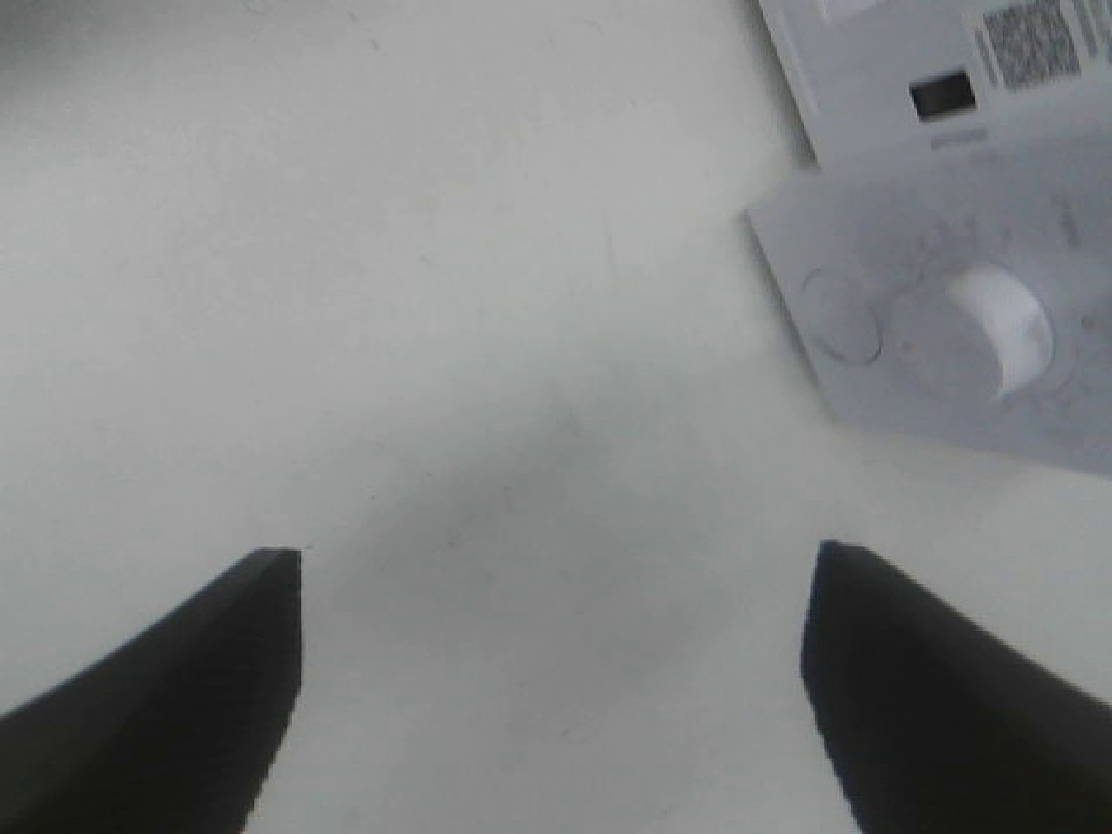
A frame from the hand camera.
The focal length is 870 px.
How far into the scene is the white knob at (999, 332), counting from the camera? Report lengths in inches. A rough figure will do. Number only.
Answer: 8
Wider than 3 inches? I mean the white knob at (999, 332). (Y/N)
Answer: N
